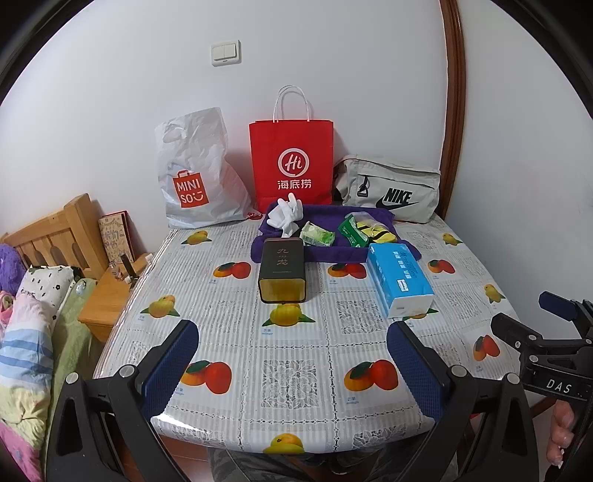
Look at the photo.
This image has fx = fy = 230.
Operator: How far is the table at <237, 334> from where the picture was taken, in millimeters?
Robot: 348 mm.
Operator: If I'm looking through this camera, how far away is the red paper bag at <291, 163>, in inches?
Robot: 23.1 in.
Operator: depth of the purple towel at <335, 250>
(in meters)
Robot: 0.476 m.
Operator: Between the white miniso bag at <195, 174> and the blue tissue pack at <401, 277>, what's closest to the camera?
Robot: The blue tissue pack.
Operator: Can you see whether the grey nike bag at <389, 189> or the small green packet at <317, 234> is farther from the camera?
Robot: The grey nike bag.
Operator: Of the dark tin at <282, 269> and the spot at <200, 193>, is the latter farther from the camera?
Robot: Yep.
